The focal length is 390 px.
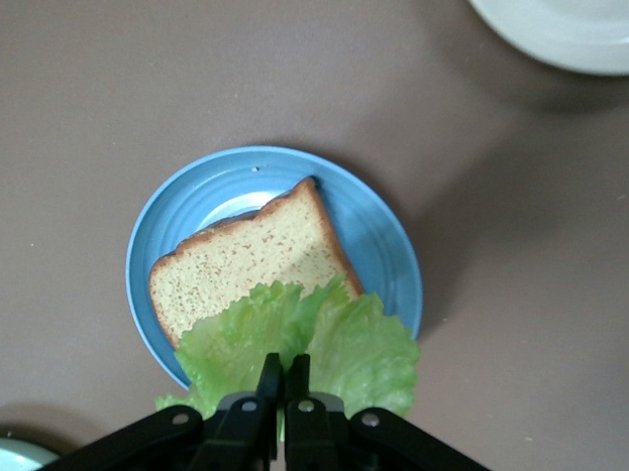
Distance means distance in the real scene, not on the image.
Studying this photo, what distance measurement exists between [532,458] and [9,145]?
45.9 centimetres

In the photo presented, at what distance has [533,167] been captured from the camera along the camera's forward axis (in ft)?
0.779

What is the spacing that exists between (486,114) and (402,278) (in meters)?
0.112

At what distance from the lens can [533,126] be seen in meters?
0.230

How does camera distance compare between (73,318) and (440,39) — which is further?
(73,318)

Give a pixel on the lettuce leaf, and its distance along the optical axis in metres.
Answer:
(313, 349), 0.162 metres

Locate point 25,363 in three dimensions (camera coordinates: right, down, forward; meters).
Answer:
(-0.257, 0.114, 0.345)

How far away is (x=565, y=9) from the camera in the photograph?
0.204m

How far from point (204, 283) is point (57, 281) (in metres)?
0.142

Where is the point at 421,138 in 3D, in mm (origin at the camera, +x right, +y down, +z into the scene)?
(67, -60, 243)

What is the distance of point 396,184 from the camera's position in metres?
0.253

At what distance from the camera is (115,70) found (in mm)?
259

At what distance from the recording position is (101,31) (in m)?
0.253

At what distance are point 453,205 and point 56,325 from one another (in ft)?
1.088

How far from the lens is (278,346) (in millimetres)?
159

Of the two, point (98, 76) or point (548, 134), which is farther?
point (98, 76)

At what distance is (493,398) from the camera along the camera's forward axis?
0.288 m

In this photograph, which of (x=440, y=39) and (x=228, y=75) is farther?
(x=228, y=75)
